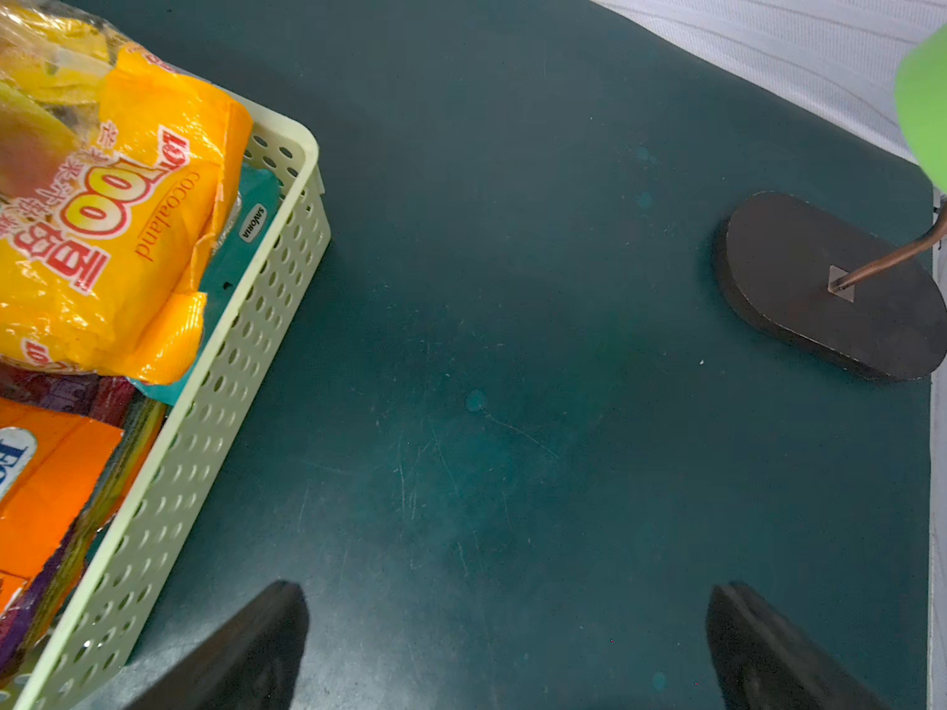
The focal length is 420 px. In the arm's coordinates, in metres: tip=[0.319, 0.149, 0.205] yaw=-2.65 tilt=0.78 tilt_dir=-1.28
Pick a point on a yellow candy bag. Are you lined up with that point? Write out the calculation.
Yellow candy bag: at (49, 247)
Spot straight below the gripper: (444, 541)
Gap right in the image: about -0.168 m
Gap up in the image: about 0.108 m
Image right, in the arm's axes = (cos(yaw), sin(yaw)) = (cos(-2.65), sin(-2.65)) = (-0.882, -0.472)
Image up, in the arm's axes = (-sin(yaw), cos(yaw)) = (0.472, -0.882)
Move = gap right * image right + gap up * image up = -0.168 * (-0.882, -0.472) + 0.108 * (0.472, -0.882) = (0.199, -0.016) m
New position = tip + move = (0.319, 0.149) + (0.199, -0.016) = (0.518, 0.133) m
Length of the move = sqrt(0.199^2 + (-0.016)^2) = 0.200 m
Lined up (within 0.02 m)? 0.200 >= 0.02, so no
